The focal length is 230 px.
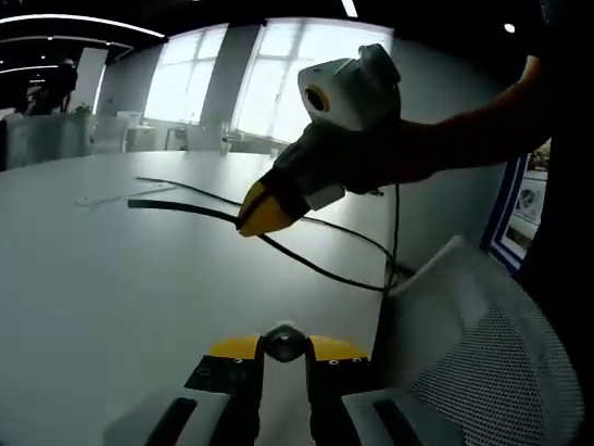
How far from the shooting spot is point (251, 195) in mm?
213

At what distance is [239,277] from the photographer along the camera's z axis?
1.014 feet

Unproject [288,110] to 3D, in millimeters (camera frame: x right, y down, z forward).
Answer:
(-93, -1416, 2641)

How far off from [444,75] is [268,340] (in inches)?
107.18

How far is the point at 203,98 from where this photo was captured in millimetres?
3141

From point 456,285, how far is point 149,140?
4.010 meters

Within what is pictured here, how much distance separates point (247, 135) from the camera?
293.3 cm

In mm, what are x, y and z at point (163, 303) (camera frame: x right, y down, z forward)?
(-149, 89, 215)

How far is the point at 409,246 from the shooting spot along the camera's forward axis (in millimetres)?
2218

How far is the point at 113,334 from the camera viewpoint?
0.486 feet

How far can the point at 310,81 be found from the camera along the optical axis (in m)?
0.159

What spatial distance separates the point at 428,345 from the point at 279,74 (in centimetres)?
317.9

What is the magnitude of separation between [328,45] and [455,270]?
2.981 meters

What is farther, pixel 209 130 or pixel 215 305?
pixel 209 130

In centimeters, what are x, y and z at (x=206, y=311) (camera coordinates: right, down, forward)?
(-10.0, 9.9, 22.9)

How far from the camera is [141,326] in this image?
0.174 m

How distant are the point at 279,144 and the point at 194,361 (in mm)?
2820

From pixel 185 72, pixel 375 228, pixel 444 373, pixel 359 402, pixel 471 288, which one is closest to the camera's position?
pixel 359 402

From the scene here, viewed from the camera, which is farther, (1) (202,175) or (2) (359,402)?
(1) (202,175)

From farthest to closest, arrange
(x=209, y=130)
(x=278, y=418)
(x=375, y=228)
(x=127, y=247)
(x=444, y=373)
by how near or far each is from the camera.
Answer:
(x=209, y=130) → (x=375, y=228) → (x=127, y=247) → (x=444, y=373) → (x=278, y=418)

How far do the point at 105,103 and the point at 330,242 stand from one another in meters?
6.986

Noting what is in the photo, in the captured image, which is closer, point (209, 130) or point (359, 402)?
point (359, 402)

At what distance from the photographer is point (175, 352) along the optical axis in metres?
0.166
